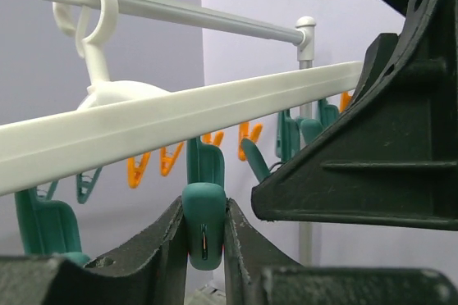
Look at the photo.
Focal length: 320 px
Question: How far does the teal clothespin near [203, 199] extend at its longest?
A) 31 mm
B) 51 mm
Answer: B) 51 mm

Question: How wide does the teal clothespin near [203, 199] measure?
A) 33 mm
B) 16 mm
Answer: B) 16 mm

